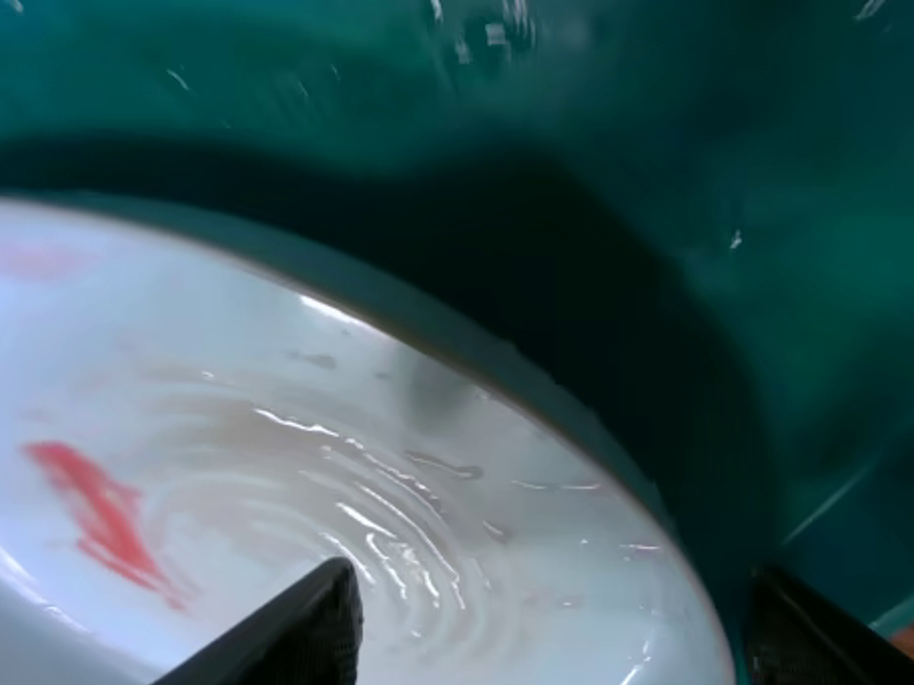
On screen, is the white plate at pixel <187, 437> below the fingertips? no
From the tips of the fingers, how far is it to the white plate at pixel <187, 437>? about 71 mm
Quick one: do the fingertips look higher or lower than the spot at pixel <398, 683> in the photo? higher
